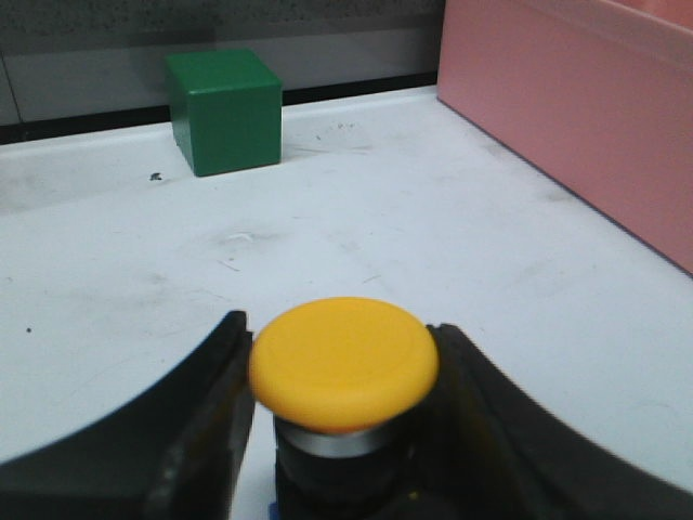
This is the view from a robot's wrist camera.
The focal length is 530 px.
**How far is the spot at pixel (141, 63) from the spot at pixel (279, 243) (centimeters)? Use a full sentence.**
The distance from the spot at pixel (141, 63) to the spot at pixel (279, 243) is 14.1 centimeters.

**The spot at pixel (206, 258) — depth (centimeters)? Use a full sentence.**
The spot at pixel (206, 258) appears at a camera distance of 23.6 centimeters.

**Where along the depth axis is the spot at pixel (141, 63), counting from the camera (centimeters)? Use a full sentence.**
The z-distance from the camera to the spot at pixel (141, 63) is 30.2 centimeters.

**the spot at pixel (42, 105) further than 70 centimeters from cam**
no

